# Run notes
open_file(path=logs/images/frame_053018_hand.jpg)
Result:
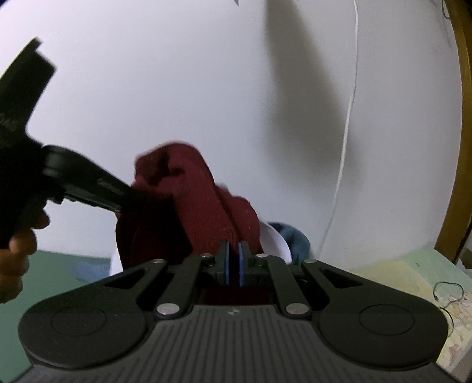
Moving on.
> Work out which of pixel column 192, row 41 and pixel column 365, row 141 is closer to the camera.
Pixel column 192, row 41.
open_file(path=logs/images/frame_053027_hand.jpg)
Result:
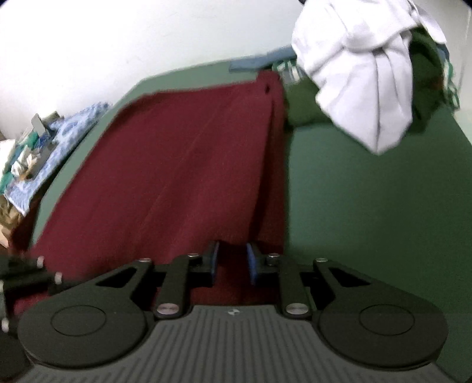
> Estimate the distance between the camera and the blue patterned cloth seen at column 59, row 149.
~49.3 cm.
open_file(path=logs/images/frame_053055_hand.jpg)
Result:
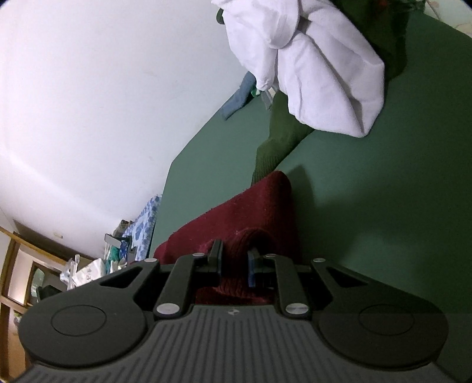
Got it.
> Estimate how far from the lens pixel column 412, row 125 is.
~14.4 cm.
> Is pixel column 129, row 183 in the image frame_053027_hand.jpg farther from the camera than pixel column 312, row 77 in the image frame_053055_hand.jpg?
Yes.
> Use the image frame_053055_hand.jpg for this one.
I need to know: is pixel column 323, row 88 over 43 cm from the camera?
No.
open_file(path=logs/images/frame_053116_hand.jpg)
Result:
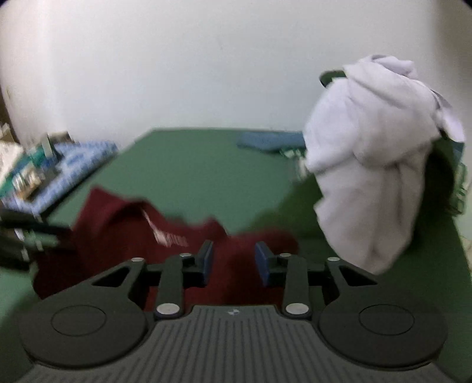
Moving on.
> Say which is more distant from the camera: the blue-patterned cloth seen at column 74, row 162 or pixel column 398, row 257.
The blue-patterned cloth seen at column 74, row 162.
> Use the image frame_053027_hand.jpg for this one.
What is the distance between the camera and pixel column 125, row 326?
~4.3 cm.
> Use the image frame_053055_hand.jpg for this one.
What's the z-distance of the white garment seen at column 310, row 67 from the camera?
~20.5 cm.
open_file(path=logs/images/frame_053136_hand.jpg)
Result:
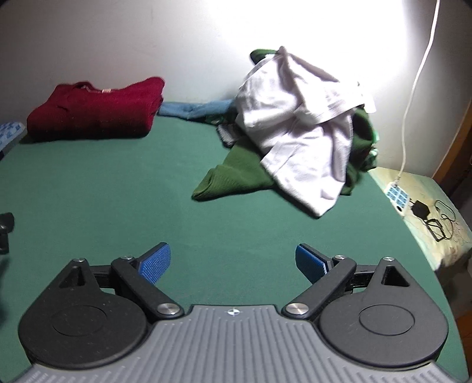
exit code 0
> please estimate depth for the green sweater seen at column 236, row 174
~30.6 cm.
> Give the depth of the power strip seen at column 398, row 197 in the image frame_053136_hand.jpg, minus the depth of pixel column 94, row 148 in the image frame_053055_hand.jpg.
-15.6 cm.
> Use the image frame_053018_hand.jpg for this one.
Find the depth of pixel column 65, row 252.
~48.2 cm.
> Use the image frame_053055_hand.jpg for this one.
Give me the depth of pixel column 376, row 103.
~17.7 cm.
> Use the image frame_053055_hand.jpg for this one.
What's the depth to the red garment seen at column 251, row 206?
~22.5 cm.
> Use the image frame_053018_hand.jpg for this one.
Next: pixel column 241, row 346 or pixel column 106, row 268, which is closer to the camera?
Pixel column 241, row 346.
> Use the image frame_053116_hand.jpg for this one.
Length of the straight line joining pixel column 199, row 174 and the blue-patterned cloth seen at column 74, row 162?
~53.0 cm.
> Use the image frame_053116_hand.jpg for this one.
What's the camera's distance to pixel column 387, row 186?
~22.1 cm.
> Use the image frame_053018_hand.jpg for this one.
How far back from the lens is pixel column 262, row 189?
~50.1 cm.
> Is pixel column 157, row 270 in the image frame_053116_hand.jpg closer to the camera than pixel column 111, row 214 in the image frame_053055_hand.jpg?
Yes.
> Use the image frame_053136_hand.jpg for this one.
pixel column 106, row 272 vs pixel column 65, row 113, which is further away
Pixel column 65, row 113.
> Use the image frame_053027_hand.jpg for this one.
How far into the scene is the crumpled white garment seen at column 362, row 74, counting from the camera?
~21.5 cm.
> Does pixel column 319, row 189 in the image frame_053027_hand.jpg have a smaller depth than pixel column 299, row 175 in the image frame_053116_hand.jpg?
Yes.
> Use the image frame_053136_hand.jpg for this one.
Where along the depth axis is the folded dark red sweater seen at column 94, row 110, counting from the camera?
~32.6 cm.
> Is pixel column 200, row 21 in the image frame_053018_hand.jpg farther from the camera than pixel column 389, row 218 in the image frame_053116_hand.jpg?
Yes.
